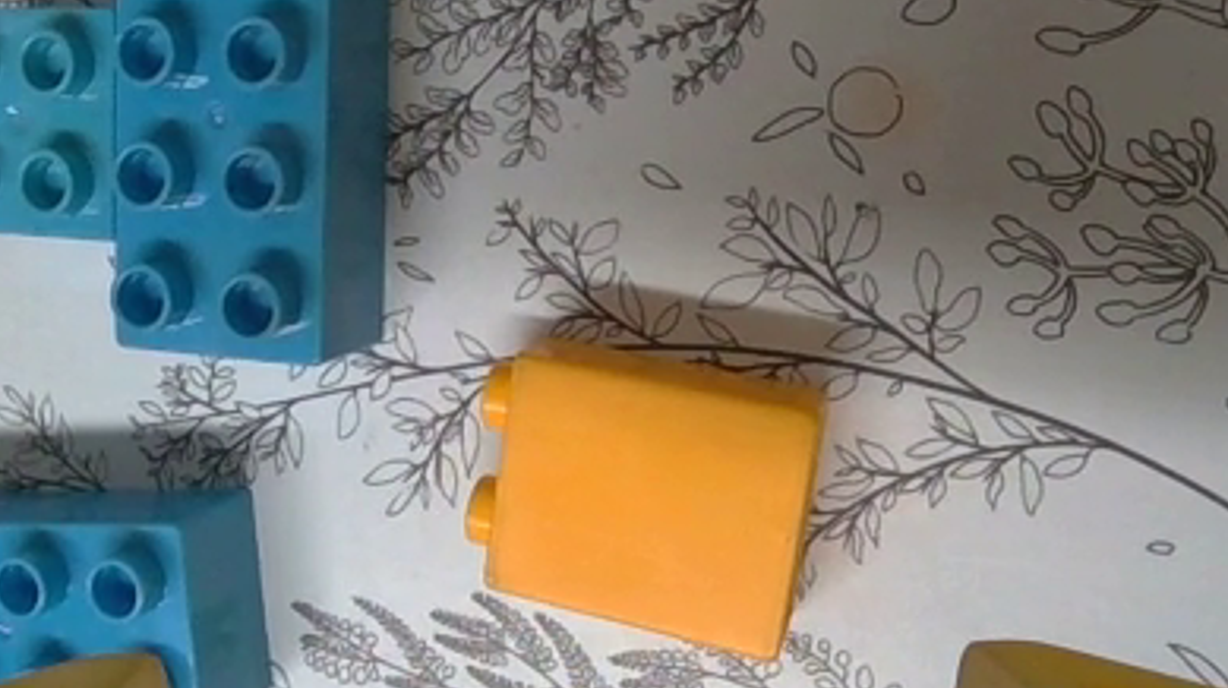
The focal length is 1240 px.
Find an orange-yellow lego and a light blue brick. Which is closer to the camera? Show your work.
Orange-yellow lego: pixel (651, 497), depth: about 15.1 cm
Light blue brick: pixel (36, 601), depth: about 17.4 cm
Compare the depths: 15.1 < 17.4
Closer: orange-yellow lego
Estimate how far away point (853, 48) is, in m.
0.155
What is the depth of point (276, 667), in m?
0.186
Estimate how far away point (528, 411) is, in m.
0.155
